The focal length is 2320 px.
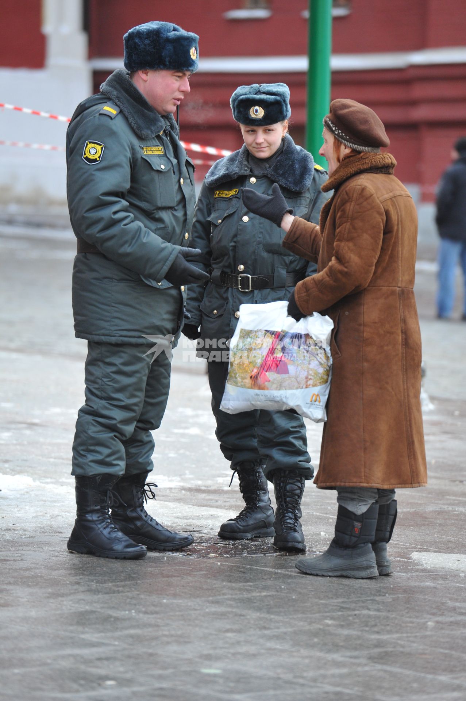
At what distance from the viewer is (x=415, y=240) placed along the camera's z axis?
8.51 meters

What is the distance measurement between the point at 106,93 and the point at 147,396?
1.22 meters

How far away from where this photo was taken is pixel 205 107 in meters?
45.8

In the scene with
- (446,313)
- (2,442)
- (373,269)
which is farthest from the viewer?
(446,313)

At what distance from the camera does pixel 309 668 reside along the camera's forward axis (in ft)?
20.9

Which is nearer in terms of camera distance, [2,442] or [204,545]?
[204,545]

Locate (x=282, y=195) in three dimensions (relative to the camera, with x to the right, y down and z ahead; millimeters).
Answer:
(201, -629, 9414)

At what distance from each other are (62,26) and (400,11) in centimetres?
844

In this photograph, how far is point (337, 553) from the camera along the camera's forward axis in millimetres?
8555

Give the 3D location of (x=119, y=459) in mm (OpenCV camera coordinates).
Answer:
(-430, 414, 8797)

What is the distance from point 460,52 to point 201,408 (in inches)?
1019

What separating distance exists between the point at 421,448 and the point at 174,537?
1.17 metres

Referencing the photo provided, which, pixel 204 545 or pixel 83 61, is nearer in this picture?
pixel 204 545

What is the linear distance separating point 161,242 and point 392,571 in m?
1.50

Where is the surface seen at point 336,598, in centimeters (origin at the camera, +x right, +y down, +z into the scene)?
(35, 84, 787)

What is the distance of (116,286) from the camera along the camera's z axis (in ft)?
28.8

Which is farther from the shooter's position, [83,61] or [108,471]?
[83,61]

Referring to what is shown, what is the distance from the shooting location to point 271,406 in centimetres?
864

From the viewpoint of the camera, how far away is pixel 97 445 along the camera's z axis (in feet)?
28.5

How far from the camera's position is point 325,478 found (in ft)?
27.8

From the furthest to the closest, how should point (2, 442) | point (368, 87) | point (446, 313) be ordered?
point (368, 87)
point (446, 313)
point (2, 442)

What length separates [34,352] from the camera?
67.2 ft

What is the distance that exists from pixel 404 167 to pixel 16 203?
9.45 m
